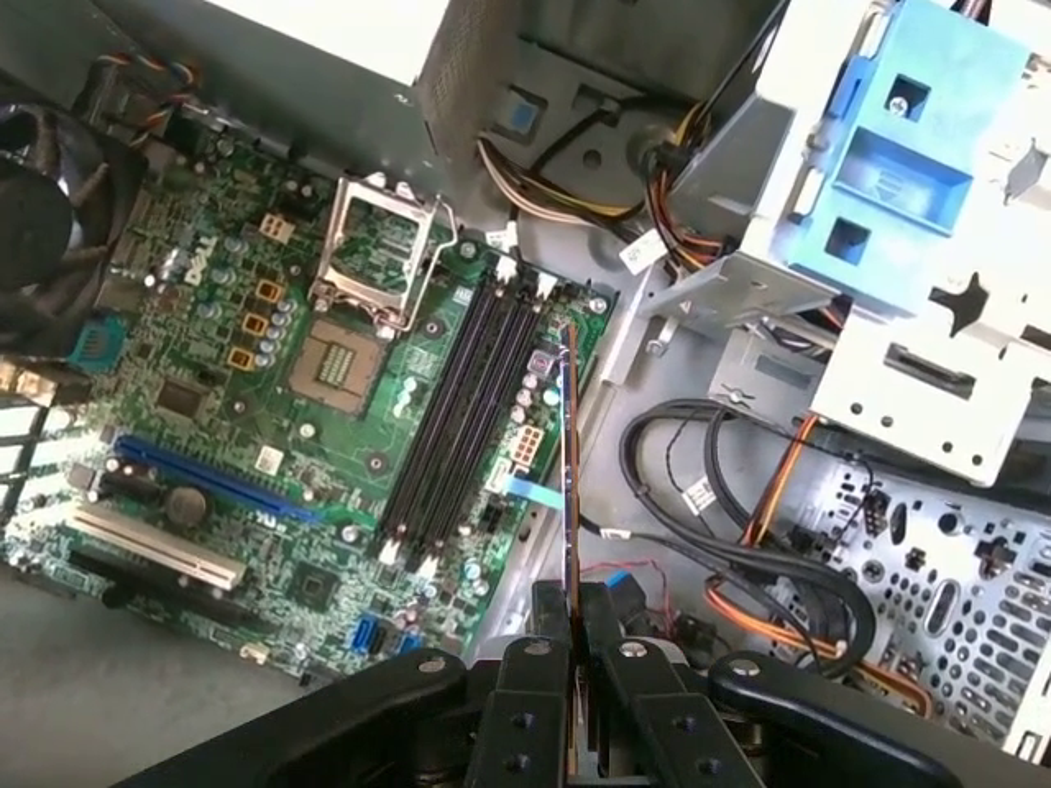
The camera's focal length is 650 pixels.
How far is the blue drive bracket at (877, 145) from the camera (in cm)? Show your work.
Real size ≈ 4.4 cm
Edges: (825, 123), (972, 186)
Apparent size = √((972 − 825)² + (186 − 123)²) = 160 px
Distance = focal length × real size ÷ apparent size = 650 × 4.4 ÷ 160 = 17.9 cm
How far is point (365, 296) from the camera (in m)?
0.323
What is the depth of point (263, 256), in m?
0.326
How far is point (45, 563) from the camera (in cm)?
32.9
